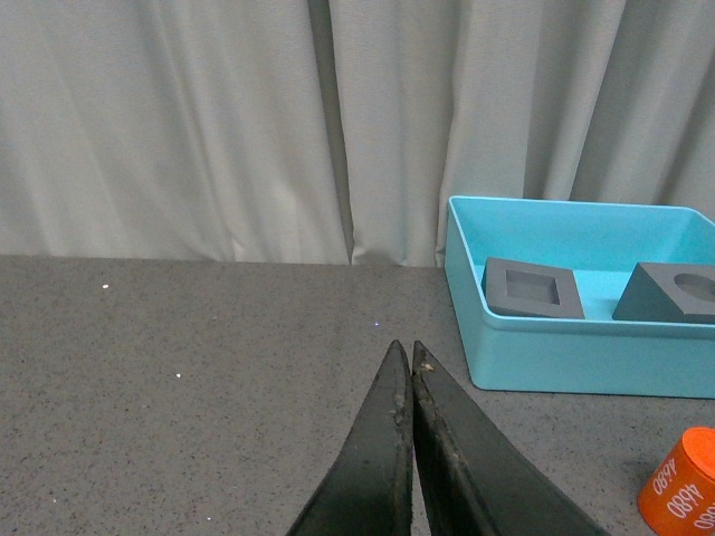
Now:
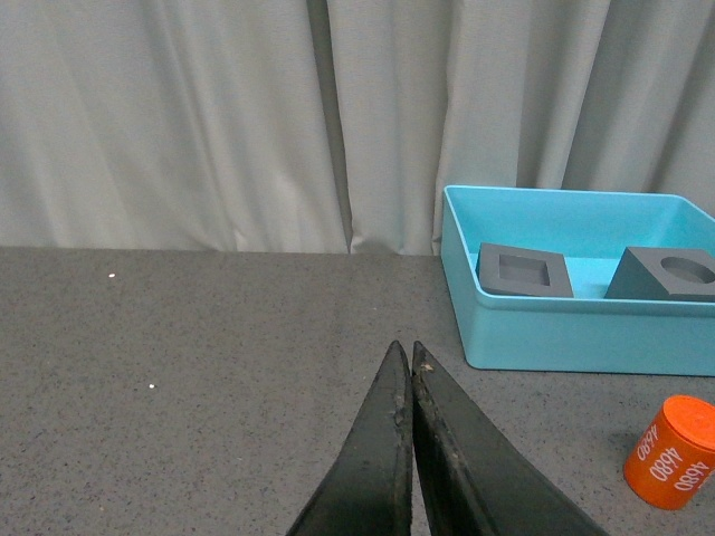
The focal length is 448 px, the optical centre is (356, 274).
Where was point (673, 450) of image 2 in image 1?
[693, 487]
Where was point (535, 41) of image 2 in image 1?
[545, 49]
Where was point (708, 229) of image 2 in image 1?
out of view
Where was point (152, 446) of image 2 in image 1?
[142, 472]
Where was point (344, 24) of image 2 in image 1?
[347, 30]
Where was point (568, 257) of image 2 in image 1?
[577, 272]
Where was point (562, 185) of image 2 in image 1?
[570, 196]
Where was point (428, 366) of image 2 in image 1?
on the gripper
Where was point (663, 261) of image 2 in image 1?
[676, 278]
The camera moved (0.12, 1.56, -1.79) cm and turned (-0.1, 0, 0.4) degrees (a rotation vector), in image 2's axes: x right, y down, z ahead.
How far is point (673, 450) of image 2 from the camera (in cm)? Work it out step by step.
Same point in image 1: (693, 487)
Lens distortion: small
With the camera's turn undone = (693, 487) rotated by (0.1, 0, -0.4) degrees = (694, 484)
Parallax in y = 484 - 450 = 34 px
Pixels from centre = 484 - 274 = 210 px
Depth = (focal length * move down - pixels from centre * move ahead) / parallax = (448 * 1.56 - 210 * (-1.79)) / 34 = (698.88 - (-375.9)) / 34 = 1074.78 / 34 = 31.6 cm
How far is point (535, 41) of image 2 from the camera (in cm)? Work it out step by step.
Same point in image 1: (545, 49)
Lens distortion: small
With the camera's turn undone = (545, 49) rotated by (0.1, 0, -0.4) degrees = (544, 47)
Parallax in x = 544 - 535 = 9 px, too small to triangulate
Estimated depth ≈ 50.1 cm
